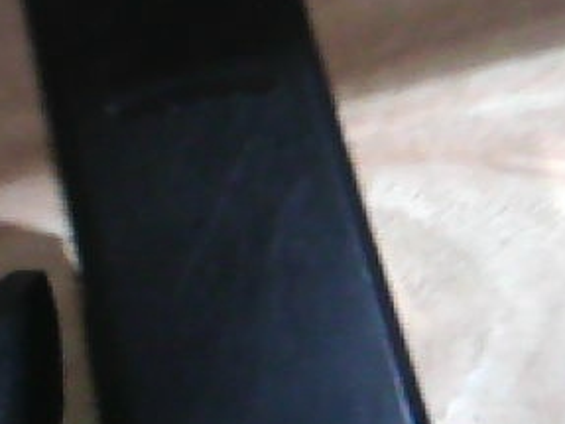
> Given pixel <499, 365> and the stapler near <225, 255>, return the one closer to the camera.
the stapler near <225, 255>
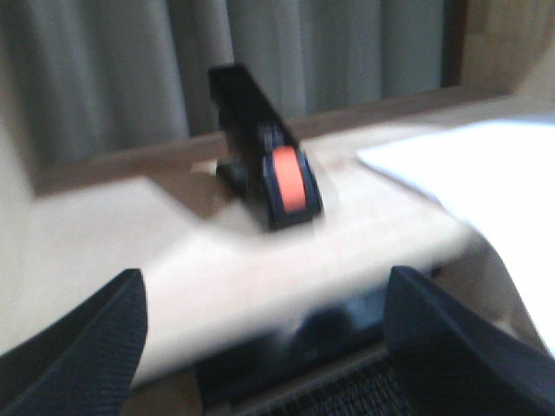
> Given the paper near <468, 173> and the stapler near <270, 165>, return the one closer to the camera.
the stapler
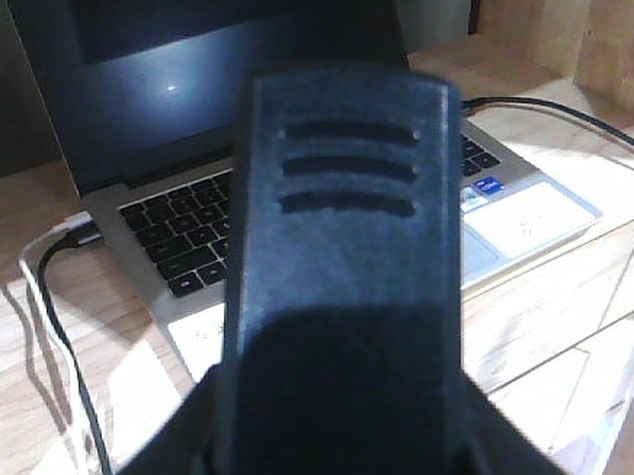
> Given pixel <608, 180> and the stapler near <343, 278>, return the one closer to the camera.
the stapler near <343, 278>
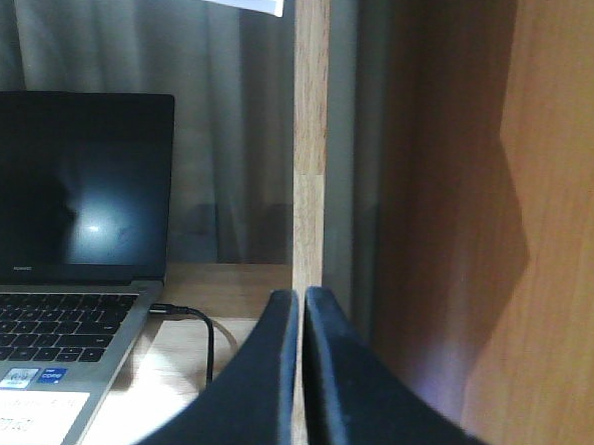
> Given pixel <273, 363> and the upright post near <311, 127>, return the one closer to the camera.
pixel <273, 363>
